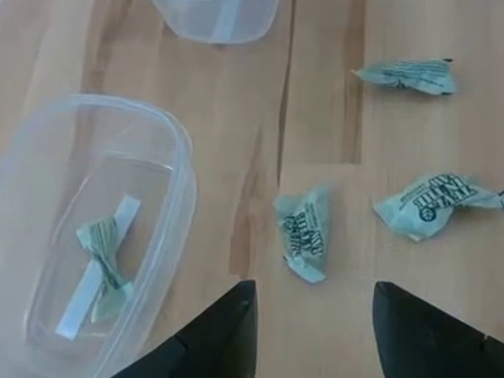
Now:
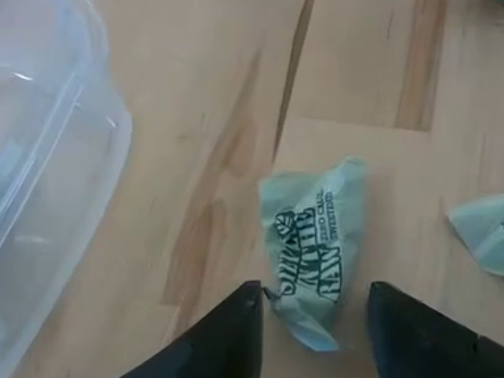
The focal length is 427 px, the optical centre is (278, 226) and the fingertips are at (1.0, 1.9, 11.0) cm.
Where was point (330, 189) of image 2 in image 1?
[311, 201]
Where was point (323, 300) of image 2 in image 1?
[315, 256]
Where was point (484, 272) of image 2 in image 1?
[395, 233]
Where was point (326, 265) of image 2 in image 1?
[314, 240]
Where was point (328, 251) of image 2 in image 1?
[314, 233]
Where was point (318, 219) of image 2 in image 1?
[307, 218]
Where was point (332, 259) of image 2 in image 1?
[317, 236]
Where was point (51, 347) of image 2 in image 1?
[172, 303]
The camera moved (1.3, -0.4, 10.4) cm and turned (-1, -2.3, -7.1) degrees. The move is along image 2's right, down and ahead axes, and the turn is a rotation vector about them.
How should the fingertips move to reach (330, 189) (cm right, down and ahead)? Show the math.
Same point in image 1: (311, 201)
Lens distortion: small
Corrected for the turn = (311, 201) rotated by (1, 2.3, 7.1) degrees = (332, 199)
Parallax in y = 199 - 189 = 10 px
Pixels from centre = 199 - 226 = -27 px
Depth = (focal length * move down - pixels from centre * move ahead) / parallax = (427 * (-0.4) - (-27) * 10.4) / 10 = (-170.8 - (-280.8)) / 10 = 110 / 10 = 11.0 cm
Right of the camera = (x - centre x) * depth / focal length = (330 - 278) * 11.0 / 427 = 1.3 cm
Down from the camera = (y - centre y) * depth / focal length = (189 - 226) * 11.0 / 427 = -1.0 cm
Offset = (right, down, depth) - fingertips = (1.3, -1.0, 11.0) - (1.0, 1.9, 11.0) = (0.3, -2.9, 0.0) cm
Would the fingertips close on that exact spot? no
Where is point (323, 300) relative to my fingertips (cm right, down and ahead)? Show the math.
Same point in image 1: (315, 256)
Lens distortion: small
Corrected for the turn = (315, 256) rotated by (1, 2.3, 7.1) degrees = (329, 254)
Parallax in y = 254 - 300 = -46 px
Pixels from centre = 254 - 226 = 28 px
Depth = (focal length * move down - pixels from centre * move ahead) / parallax = (427 * (-0.4) - 28 * 10.4) / (-46) = (-170.8 - 291.2) / (-46) = -462 / (-46) = 10.0 cm
Right of the camera = (x - centre x) * depth / focal length = (323 - 278) * 10.0 / 427 = 1.1 cm
Down from the camera = (y - centre y) * depth / focal length = (300 - 226) * 10.0 / 427 = 1.7 cm
Offset = (right, down, depth) - fingertips = (1.1, 1.7, 10.0) - (1.0, 1.9, 11.0) = (0.1, -0.2, -1.0) cm
Would the fingertips close on that exact spot? yes
